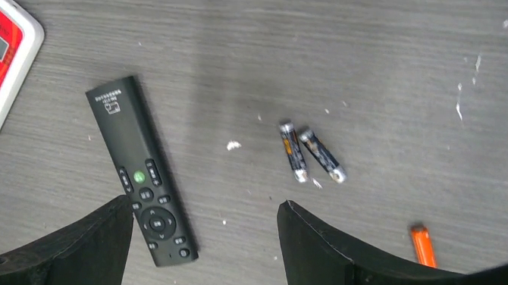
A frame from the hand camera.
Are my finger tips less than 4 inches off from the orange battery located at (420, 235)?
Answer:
no
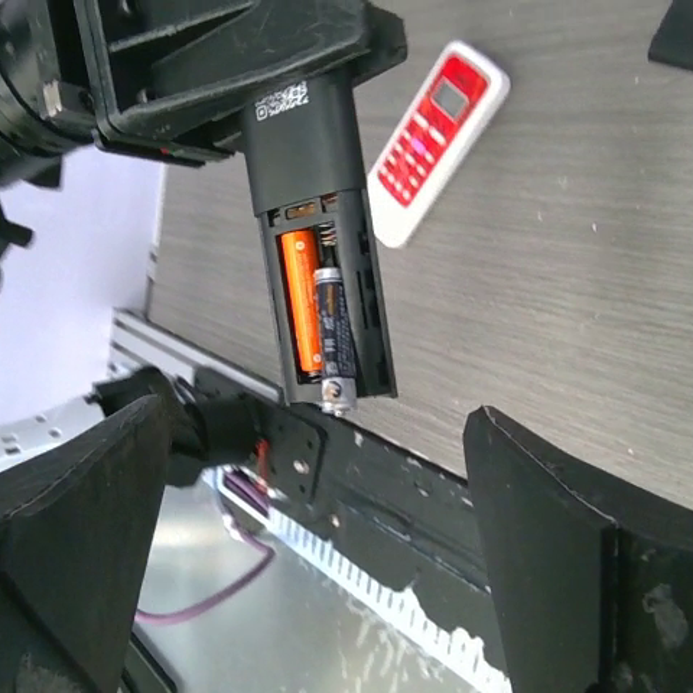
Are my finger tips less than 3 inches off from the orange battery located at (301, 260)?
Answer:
yes
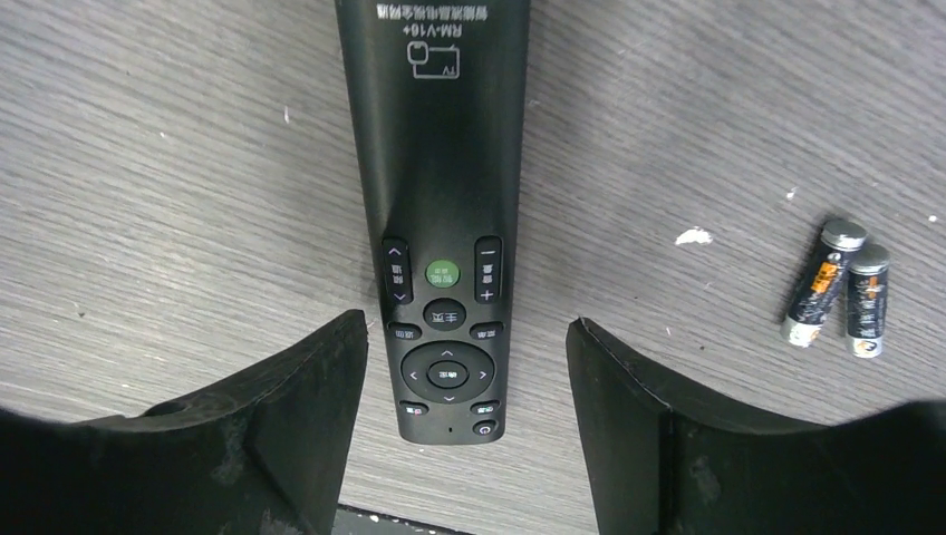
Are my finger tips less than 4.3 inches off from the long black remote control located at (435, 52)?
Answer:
yes
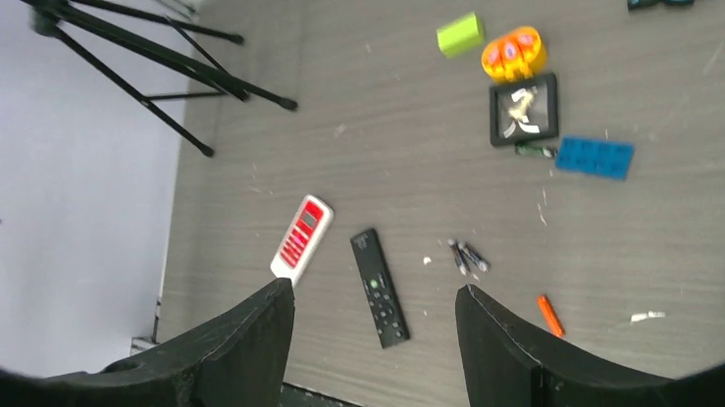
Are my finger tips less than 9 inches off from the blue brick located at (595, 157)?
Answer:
no
